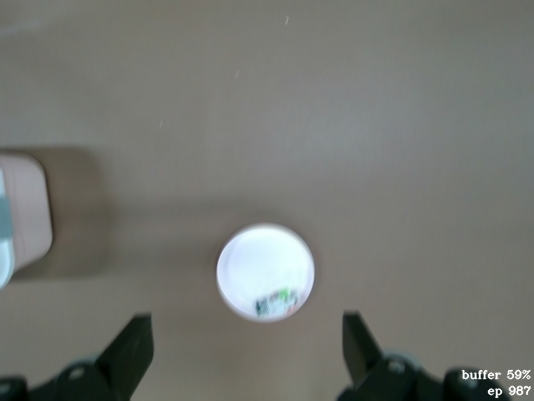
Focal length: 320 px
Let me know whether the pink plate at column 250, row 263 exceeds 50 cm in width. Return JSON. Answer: {"estimate": false}
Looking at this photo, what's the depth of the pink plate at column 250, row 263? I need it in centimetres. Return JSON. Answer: {"estimate_cm": 62.0}
